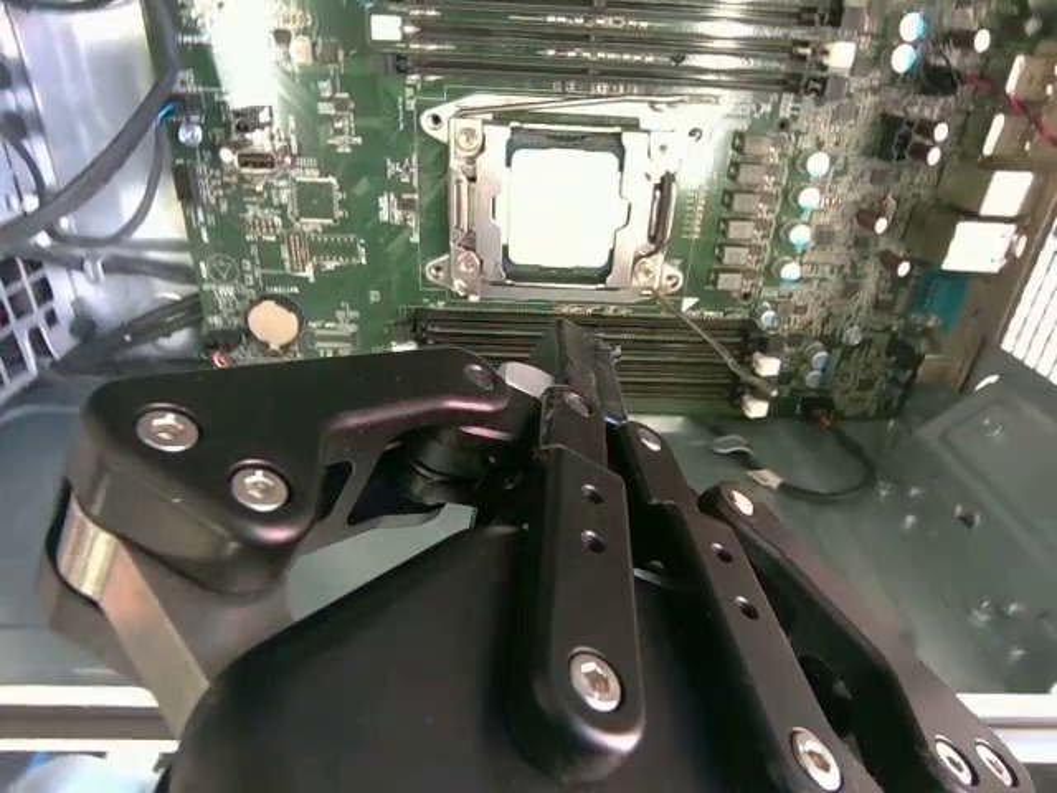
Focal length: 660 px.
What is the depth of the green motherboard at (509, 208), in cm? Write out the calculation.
Real size ≈ 29.5 cm
Edge pixels: (185, 208), (981, 208)
Size in the image = 981 - 185 = 796 px
Depth = focal length * real size / size in the image = 660 * 29.5 / 796 = 24.5 cm
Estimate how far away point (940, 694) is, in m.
0.09
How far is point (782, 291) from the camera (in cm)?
27.2
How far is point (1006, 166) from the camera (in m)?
0.23
